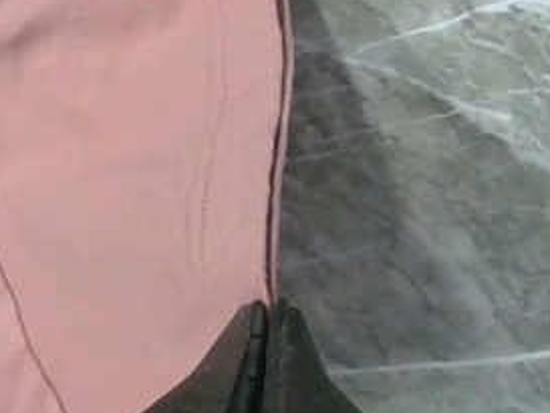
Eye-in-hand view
I'd like the distance from the camera to the surface at (75, 214). Round it.
~11 inches
Let me know whether the surface at (331, 254) is farther from the camera than 20 inches. Write 1 for yes and 0 for no.
0
What is the distance between the surface at (331, 254) and the surface at (89, 289), measured point to point? Round it.
~3 inches
Determine whether the surface at (63, 299) is located at a distance greater than 30 inches from the camera. Write 1 for yes and 0 for no.
0
Which is closer to the camera if you compare the surface at (5, 357) and the surface at (142, 45)?
the surface at (142, 45)
Please verify whether the lens is less than 5.1 inches from the surface at (89, 289). Write 1 for yes and 0 for no.
0
What depth does the camera see the surface at (115, 277) at? Round it.
~11 inches
